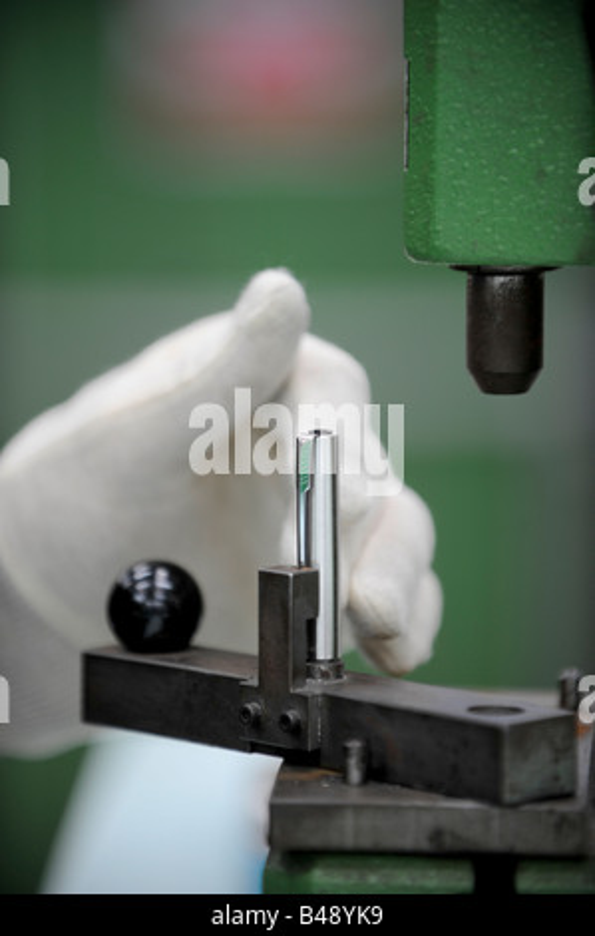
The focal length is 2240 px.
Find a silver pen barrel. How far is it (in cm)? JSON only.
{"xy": [319, 534], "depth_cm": 60.4}
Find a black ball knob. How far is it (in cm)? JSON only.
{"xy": [154, 608], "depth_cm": 65.8}
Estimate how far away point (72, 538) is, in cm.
79.6
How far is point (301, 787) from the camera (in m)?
0.574
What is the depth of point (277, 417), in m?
0.728
